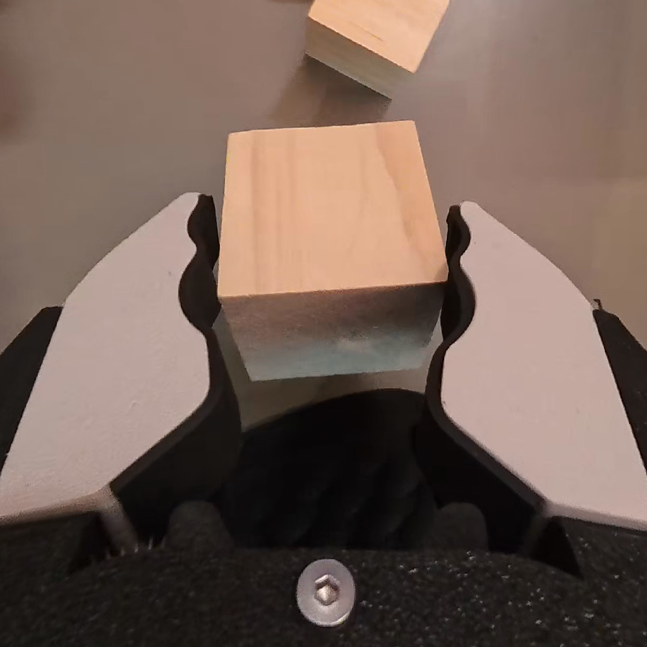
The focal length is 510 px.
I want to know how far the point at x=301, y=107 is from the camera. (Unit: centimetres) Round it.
19 centimetres

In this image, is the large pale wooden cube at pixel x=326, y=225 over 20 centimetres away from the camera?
No

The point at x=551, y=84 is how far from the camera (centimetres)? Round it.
19 centimetres

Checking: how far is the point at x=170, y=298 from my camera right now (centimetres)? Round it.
9 centimetres

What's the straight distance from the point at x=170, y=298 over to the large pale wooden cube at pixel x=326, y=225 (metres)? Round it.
0.04 metres

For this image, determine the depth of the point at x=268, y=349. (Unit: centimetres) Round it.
13 centimetres

